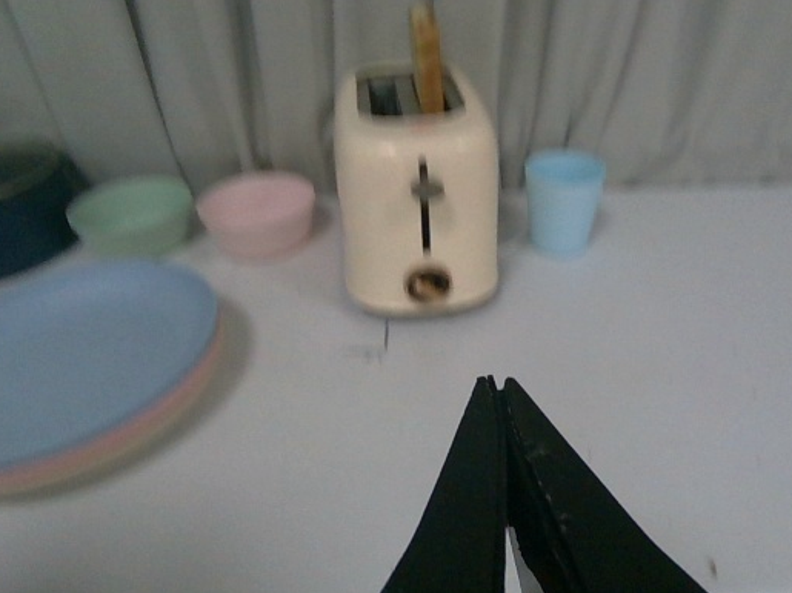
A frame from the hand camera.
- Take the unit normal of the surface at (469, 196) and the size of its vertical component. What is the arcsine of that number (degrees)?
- 6 deg
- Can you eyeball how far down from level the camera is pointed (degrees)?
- 37 deg
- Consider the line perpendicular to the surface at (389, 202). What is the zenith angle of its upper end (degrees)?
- 85 deg
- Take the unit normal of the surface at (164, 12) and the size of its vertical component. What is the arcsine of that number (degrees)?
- 0 deg
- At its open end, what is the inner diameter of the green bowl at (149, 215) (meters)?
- 0.11 metres
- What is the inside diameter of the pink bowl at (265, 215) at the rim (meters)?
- 0.11 metres
